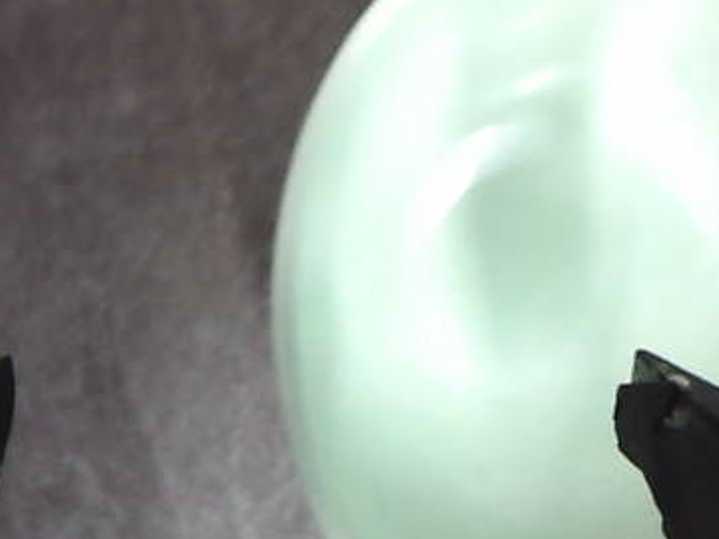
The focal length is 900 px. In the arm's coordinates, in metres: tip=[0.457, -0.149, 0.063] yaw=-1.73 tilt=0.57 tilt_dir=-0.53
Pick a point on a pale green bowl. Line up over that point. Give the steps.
Pale green bowl: pixel (608, 260)
Going straight down, the gripper lands at: (312, 385)
Offset right in the image ≈ 0.076 m
Offset up in the image ≈ 0.025 m
Image right, in the arm's axes = (cos(yaw), sin(yaw)) = (cos(-1.73), sin(-1.73)) = (-0.159, -0.987)
Image up, in the arm's axes = (-sin(yaw), cos(yaw)) = (0.987, -0.159)
Move = offset right × image right + offset up × image up = 0.076 × (-0.159, -0.987) + 0.025 × (0.987, -0.159) = (0.013, -0.079) m
New position = tip + move = (0.457, -0.149) + (0.013, -0.079) = (0.470, -0.228) m
Distance to move = √(0.013² + (-0.079)²) = 0.080 m
Lined up before moving (within 0.02 m)? 0.080 ≥ 0.02, so no
